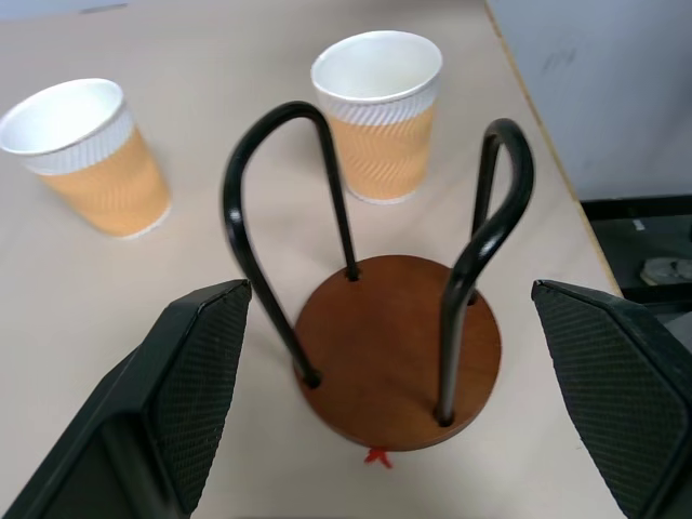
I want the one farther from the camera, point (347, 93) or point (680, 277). point (680, 277)
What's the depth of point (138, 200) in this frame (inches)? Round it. 11 inches
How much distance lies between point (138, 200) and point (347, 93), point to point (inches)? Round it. 6 inches
